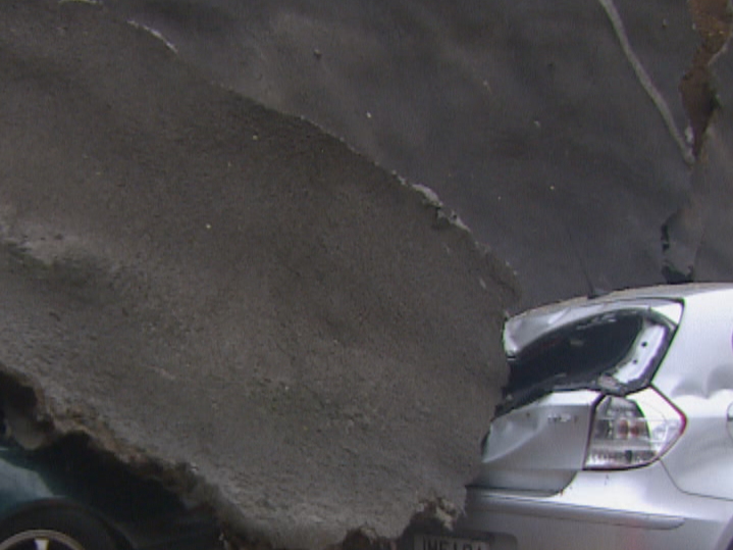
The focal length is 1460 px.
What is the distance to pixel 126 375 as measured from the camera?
5284mm

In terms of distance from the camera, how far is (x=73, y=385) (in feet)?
16.7

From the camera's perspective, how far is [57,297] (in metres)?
5.38

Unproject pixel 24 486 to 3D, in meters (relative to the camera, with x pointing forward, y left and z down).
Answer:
(4.80, 1.12, 0.69)

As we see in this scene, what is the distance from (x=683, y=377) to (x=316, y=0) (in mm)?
3574

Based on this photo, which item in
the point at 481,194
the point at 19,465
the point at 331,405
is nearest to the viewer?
the point at 19,465

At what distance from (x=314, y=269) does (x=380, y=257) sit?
338mm

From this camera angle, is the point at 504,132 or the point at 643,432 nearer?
the point at 643,432

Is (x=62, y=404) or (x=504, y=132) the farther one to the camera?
(x=504, y=132)

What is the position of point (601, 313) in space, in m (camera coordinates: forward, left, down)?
(6.32, -1.01, 0.17)

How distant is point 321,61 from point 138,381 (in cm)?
329

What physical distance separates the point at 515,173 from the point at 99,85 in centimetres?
314

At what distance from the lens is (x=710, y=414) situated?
18.7 feet

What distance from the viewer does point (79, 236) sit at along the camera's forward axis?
5.64m

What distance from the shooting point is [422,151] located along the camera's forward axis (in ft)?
27.1

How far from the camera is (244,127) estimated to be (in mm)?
6338

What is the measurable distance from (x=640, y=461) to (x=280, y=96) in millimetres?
3181

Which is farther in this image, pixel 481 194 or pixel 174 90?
pixel 481 194

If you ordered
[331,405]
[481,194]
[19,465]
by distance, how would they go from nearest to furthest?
[19,465] → [331,405] → [481,194]

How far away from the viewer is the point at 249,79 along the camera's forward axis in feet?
25.5

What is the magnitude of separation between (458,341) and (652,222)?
10.1 ft

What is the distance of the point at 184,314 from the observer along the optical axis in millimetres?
5646

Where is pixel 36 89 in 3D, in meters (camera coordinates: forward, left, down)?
(6.00, 1.36, -0.76)
